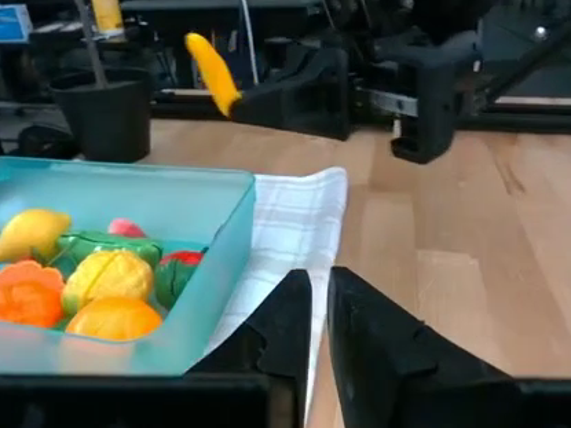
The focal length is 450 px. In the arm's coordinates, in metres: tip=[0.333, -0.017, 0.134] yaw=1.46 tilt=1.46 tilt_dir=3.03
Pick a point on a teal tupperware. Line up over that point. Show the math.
Teal tupperware: at (187, 204)
Spot straight below the gripper: below the picture
Error right in the picture ≈ -0.088 m
Error up in the picture ≈ 0.245 m
Picture right, in the arm's axes = (cos(yaw), sin(yaw)) = (cos(1.46), sin(1.46)) = (0.111, 0.994)
Picture up, in the arm's axes = (-sin(yaw), cos(yaw)) = (-0.994, 0.111)
Move = error right × picture right + error up × picture up = -0.088 × (0.111, 0.994) + 0.245 × (-0.994, 0.111) = (-0.253, -0.060) m
Goal = tip + move = (0.333, -0.017) + (-0.253, -0.060) = (0.080, -0.077) m
Distance to move = √((-0.253)² + (-0.060)²) = 0.260 m
Already lined up (within 0.02 m)? 0.260 ≥ 0.02, so no
